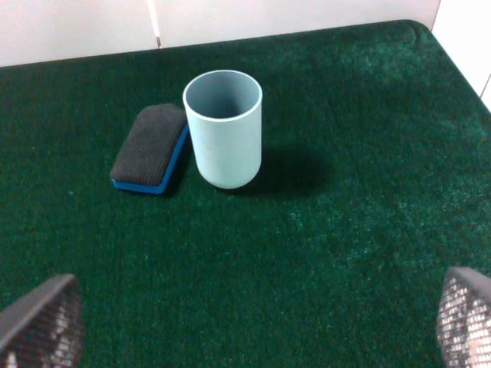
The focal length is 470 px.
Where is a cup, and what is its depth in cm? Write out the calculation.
Location: (222, 100)
Edge pixels: (222, 70), (222, 188)
Apparent size = 188 - 70 = 118 px
Actual size ≈ 11.6 cm
Distance from the camera = focal length × actual size / apparent size = 470 × 11.6 / 118 = 46.2 cm
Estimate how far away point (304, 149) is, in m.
0.52
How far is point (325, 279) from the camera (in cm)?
41.6
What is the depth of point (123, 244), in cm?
44.4
